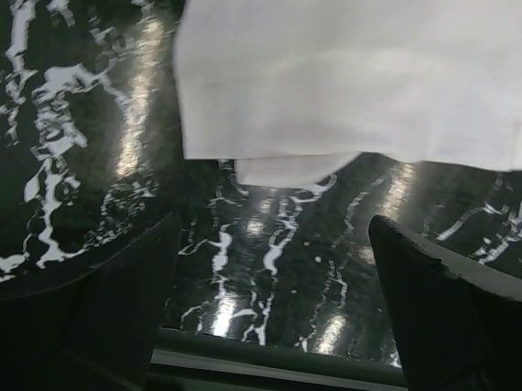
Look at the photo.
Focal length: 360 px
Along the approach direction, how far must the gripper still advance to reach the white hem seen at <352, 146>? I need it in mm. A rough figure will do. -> around 71 mm
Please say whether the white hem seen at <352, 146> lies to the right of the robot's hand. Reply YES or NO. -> YES
